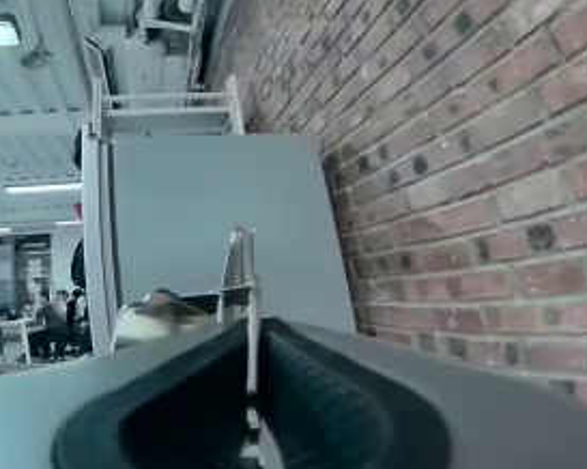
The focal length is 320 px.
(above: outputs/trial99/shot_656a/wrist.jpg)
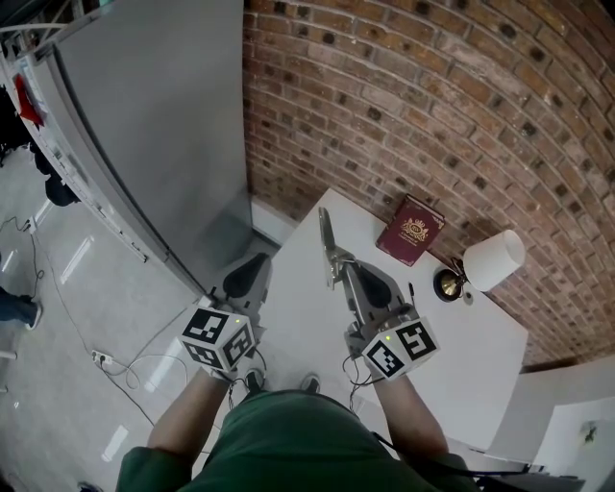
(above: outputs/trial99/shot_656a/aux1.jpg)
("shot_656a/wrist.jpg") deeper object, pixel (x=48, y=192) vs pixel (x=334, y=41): pixel (x=48, y=192)
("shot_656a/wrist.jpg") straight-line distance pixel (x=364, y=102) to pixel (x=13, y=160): 403 centimeters
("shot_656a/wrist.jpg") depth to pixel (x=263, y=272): 69 centimeters
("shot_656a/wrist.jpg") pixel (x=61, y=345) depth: 445 centimeters
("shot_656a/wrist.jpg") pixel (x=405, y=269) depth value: 69 centimeters
